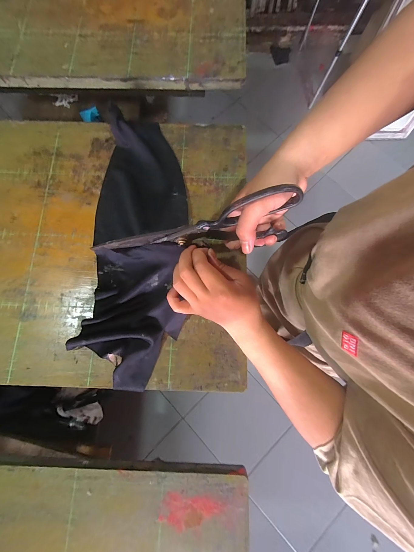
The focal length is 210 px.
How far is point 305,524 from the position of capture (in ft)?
3.532

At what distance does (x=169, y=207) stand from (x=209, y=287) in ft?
0.492

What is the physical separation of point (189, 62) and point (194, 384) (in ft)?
1.677

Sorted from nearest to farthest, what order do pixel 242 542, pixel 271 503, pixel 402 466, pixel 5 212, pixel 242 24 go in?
1. pixel 402 466
2. pixel 242 542
3. pixel 5 212
4. pixel 242 24
5. pixel 271 503

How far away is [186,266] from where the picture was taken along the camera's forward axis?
0.726ft

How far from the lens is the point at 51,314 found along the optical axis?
289 mm

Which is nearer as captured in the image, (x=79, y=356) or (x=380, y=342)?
(x=380, y=342)

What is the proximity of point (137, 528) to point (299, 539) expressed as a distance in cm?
135.5

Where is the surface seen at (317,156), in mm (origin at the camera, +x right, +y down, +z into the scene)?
(108, -116, 208)

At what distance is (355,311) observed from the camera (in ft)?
0.662

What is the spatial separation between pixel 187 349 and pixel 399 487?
21.8 centimetres

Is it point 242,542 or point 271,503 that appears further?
point 271,503

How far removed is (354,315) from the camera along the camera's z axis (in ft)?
0.662

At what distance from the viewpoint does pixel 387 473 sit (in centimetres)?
17.3

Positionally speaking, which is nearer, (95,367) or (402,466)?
(402,466)

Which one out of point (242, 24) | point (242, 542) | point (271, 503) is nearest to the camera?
point (242, 542)

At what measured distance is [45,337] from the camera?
0.937 feet

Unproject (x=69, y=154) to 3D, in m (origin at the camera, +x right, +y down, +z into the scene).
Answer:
(-0.218, -0.193, 0.337)

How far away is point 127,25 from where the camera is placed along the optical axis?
38.8cm

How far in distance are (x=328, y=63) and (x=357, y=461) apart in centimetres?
247.0

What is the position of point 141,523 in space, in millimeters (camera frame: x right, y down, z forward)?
(-74, 280, 241)

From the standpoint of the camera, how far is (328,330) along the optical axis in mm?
241

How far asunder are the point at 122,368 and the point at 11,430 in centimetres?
80.4
